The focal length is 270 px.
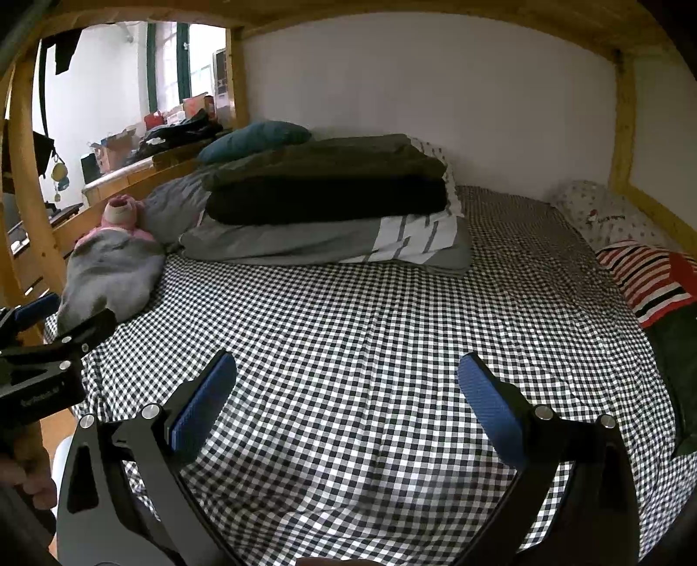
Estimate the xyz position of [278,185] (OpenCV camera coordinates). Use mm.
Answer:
(-167, -240, 613)

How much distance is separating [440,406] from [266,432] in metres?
0.228

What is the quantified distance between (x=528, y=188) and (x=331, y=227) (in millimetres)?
1048

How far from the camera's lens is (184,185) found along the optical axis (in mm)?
828

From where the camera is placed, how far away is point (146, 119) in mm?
1440

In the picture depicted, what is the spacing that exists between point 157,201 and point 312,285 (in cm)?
72.3

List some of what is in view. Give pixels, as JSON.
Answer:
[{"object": "spotted pillow", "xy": [608, 218]}]

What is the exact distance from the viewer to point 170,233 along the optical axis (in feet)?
2.375

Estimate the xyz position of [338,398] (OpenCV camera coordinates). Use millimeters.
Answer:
(-11, 154, 341)

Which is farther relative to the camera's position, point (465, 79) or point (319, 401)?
point (465, 79)

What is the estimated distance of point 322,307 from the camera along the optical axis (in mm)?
503

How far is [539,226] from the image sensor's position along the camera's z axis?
780 millimetres

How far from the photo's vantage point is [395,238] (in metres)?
0.613

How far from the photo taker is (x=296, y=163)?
646 millimetres

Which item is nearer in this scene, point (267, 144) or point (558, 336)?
point (558, 336)

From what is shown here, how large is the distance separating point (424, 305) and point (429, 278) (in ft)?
0.307

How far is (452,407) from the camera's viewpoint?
1.024ft

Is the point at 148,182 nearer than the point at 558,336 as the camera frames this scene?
No
